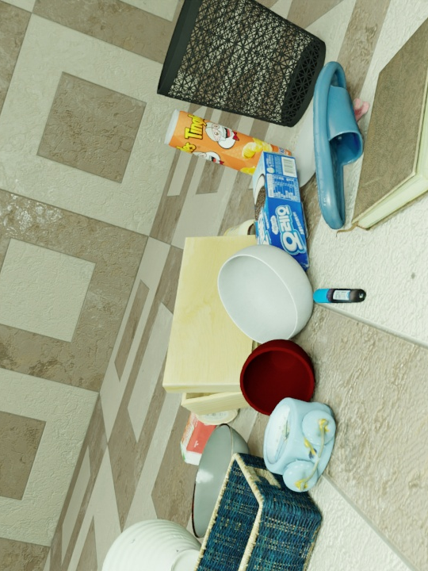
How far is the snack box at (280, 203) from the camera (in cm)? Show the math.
Edge pixels: (293, 157), (303, 268)
Physical size across the view ≈ 16.4 cm
Size in the image = √((303 - 293)² + (268 - 157)²) = 111 px
Focal length ≈ 730 px
Distance from the camera = focal length × physical size / size in the image = 730 × 16.4 / 111 = 107.9 cm
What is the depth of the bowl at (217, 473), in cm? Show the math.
Edge pixels: (243, 439), (193, 532)
Physical size across the view ≈ 14.1 cm
Size in the image = √((243 - 193)² + (532 - 439)²) = 106 px
Distance from the camera = focal length × physical size / size in the image = 730 × 14.1 / 106 = 97.1 cm
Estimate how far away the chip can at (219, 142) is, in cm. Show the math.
Edge pixels: (174, 112), (290, 155)
Physical size across the view ≈ 21.3 cm
Size in the image = √((290 - 174)² + (155 - 112)²) = 124 px
Distance from the camera = focal length × physical size / size in the image = 730 × 21.3 / 124 = 125.4 cm
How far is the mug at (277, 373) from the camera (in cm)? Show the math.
Edge pixels: (239, 377), (315, 377)
Physical size across the view ≈ 9.2 cm
Size in the image = 315 - 239 = 76 px
Distance from the camera = focal length × physical size / size in the image = 730 × 9.2 / 76 = 88.4 cm
